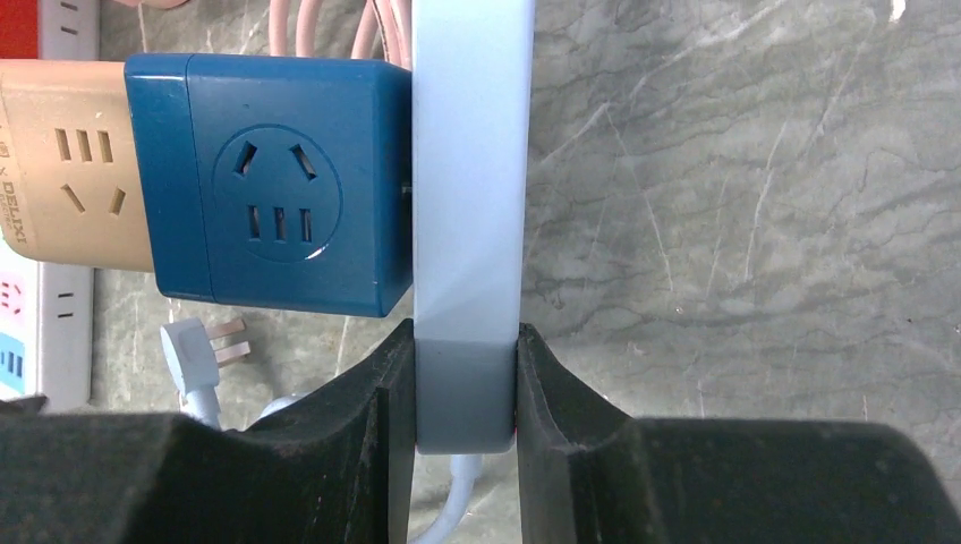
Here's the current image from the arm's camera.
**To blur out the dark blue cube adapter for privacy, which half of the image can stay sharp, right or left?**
Right

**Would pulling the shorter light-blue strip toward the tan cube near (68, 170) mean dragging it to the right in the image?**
No

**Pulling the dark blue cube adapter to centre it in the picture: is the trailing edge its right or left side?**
Left

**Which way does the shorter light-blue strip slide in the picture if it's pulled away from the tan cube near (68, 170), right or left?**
Right

